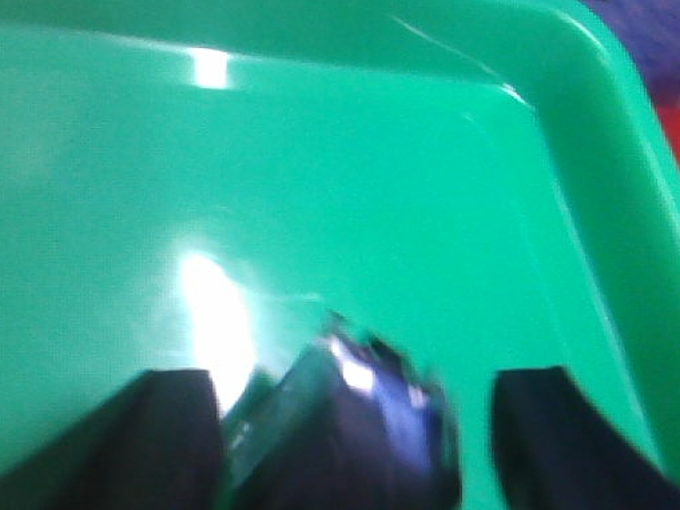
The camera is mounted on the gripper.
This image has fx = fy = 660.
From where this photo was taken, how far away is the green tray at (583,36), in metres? It's roughly 0.220 m from the lens.
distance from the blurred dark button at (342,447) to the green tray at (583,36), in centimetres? Around 17.1 cm.
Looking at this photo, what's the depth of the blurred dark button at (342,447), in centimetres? Depth: 11.4 cm.
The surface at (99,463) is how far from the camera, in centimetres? 8.1 cm, roughly.
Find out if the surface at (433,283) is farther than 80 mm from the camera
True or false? true
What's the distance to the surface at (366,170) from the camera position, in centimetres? 19.8 cm.
